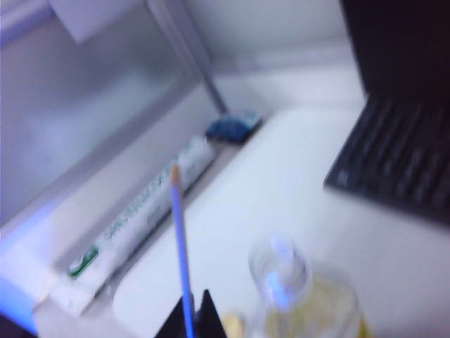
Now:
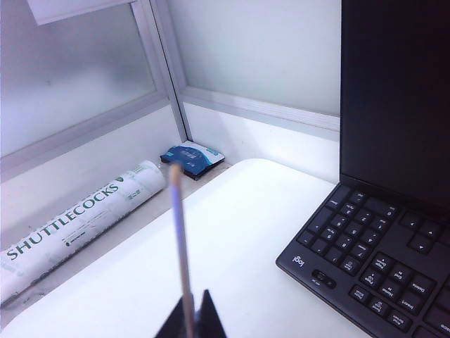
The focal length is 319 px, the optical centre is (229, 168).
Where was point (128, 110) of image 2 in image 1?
[166, 98]
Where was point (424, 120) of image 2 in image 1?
[419, 12]
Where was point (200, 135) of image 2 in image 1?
[234, 102]
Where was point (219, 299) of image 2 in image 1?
[279, 225]
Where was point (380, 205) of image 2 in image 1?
[408, 106]
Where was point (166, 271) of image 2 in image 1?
[231, 216]
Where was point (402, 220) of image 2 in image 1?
[431, 114]
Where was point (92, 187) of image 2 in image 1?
[155, 172]
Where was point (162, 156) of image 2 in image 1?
[206, 132]
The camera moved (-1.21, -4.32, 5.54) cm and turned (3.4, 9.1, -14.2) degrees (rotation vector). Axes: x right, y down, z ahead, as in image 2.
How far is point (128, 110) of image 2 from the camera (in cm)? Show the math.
Match in image 1: (166, 98)
Lens distortion: small
Corrected for the turn = (166, 98) rotated by (-3.4, -9.1, 14.2) degrees = (131, 95)
Shift in y = 95 - 110 = -15 px
Pixels from centre = 95 - 168 = -73 px
Depth = (focal length · move down - pixels from centre · move ahead) / shift = (319 · (-4.32) - (-73) · 5.54) / (-15) = (-1378.08 - (-404.42)) / (-15) = -973.66 / (-15) = 64.9 cm
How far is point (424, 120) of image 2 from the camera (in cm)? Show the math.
Match in image 1: (419, 12)
Lens distortion: small
Corrected for the turn = (419, 12) rotated by (-3.4, -9.1, 14.2) degrees = (379, 86)
Shift in x = 379 - 424 = -45 px
Pixels from centre = 379 - 229 = 150 px
Depth = (focal length · move right - pixels from centre · move ahead) / shift = (319 · (-1.21) - 150 · 5.54) / (-45) = (-385.99 - 831) / (-45) = -1216.99 / (-45) = 27.0 cm
